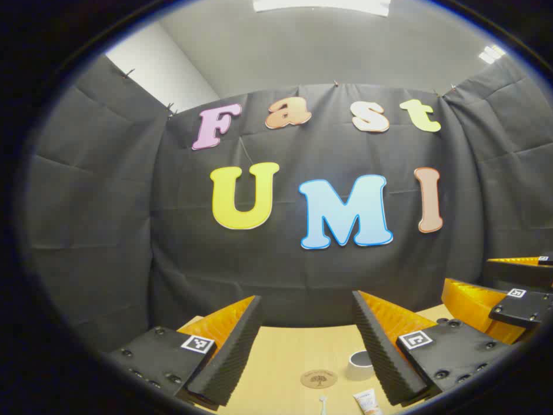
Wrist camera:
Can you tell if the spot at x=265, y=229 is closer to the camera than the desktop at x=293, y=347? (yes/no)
no

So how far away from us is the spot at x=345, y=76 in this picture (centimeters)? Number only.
137.3

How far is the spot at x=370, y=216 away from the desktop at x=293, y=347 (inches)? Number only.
22.0

